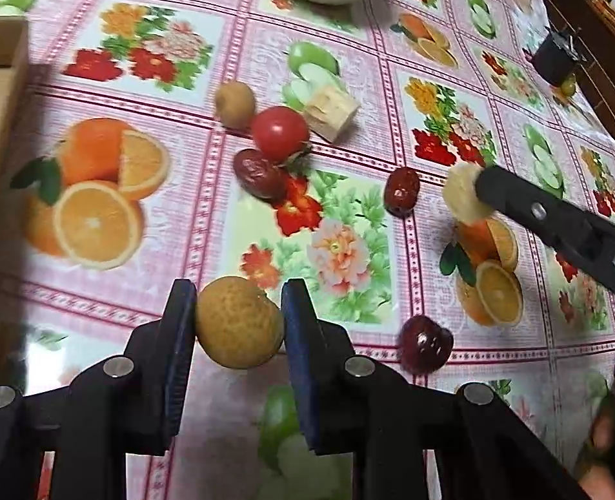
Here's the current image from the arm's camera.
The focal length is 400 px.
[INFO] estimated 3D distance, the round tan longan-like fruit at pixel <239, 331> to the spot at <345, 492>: 0.110 meters
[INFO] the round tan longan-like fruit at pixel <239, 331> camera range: 0.108 meters
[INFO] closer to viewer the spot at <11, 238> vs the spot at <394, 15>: the spot at <11, 238>
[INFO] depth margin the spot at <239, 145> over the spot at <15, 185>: 0.061 meters
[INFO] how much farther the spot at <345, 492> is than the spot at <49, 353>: 0.021 meters
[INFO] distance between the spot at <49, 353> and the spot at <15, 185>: 0.088 meters
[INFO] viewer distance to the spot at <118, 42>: 0.219 meters
